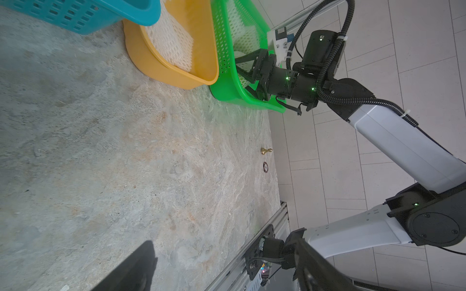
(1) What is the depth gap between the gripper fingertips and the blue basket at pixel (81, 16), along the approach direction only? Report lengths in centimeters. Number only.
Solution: 14.4
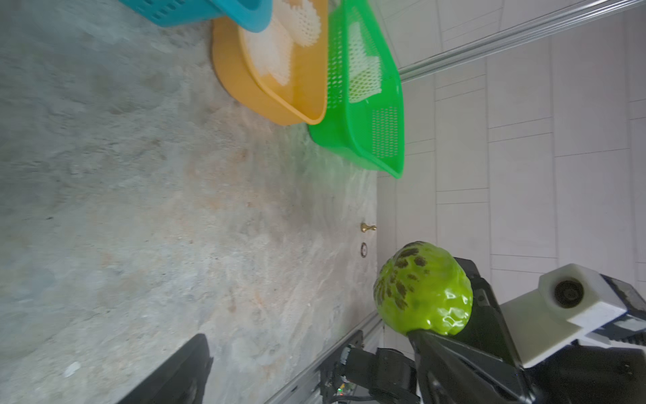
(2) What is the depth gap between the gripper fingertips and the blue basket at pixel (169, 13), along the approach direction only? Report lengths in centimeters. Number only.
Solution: 16.8
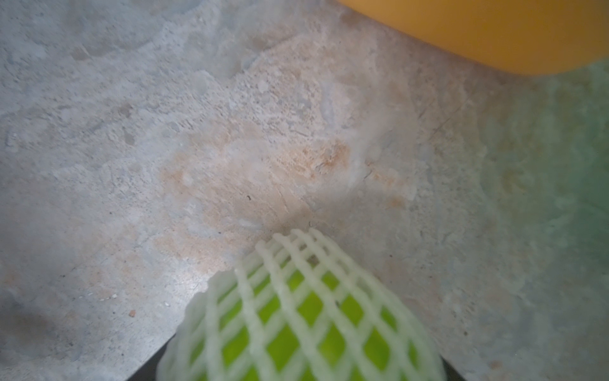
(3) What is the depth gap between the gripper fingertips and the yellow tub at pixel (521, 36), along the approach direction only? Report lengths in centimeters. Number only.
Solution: 2.3
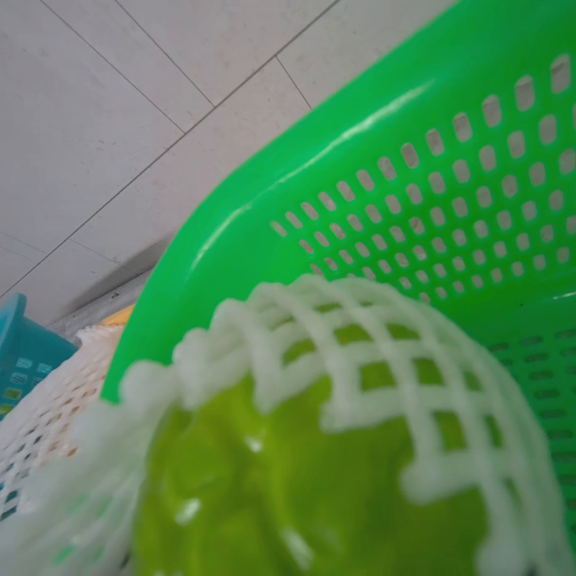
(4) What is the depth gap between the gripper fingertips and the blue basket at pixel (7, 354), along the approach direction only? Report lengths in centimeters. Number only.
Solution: 12.4
